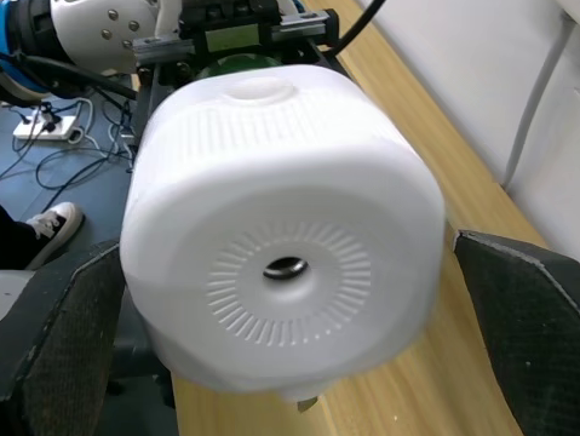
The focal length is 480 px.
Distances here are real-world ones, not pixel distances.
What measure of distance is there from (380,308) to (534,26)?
298mm

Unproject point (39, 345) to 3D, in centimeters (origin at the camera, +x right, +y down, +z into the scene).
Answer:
(-3.3, 1.7, 6.1)

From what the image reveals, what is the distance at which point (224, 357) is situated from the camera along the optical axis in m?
0.092

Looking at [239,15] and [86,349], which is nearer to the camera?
[86,349]

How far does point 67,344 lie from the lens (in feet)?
0.220

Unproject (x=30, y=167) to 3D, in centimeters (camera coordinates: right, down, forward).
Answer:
(-78.3, -15.1, 136.2)

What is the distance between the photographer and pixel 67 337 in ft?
0.221

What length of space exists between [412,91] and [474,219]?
16.6 cm

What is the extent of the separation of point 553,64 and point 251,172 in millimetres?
307

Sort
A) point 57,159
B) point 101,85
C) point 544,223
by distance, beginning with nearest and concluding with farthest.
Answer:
point 101,85 → point 544,223 → point 57,159

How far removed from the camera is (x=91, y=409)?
2.88 inches

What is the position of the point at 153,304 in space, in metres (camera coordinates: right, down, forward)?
(-0.025, 0.016, 0.085)

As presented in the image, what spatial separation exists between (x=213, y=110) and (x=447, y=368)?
0.298 m

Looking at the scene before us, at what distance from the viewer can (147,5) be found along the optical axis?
24.4 cm

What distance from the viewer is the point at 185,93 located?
0.329 ft

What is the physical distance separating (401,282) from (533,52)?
29.9 cm

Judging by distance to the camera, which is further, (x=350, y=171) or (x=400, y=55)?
(x=400, y=55)

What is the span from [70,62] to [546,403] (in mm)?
279

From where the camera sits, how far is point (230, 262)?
0.084 meters

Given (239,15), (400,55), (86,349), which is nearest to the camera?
(86,349)

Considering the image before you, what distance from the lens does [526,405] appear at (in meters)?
0.081

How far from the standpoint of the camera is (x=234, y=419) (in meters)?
0.324

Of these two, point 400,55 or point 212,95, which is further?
point 400,55
